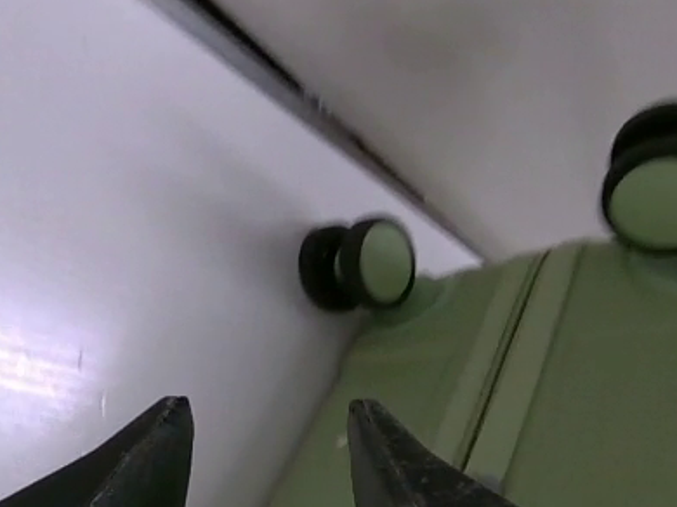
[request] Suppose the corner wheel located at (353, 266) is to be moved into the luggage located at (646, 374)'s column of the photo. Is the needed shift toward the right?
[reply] Yes.
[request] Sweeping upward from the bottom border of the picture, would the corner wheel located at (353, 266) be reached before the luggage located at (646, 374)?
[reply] No.
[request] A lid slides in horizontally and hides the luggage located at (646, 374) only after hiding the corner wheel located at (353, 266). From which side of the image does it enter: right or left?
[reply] Left.
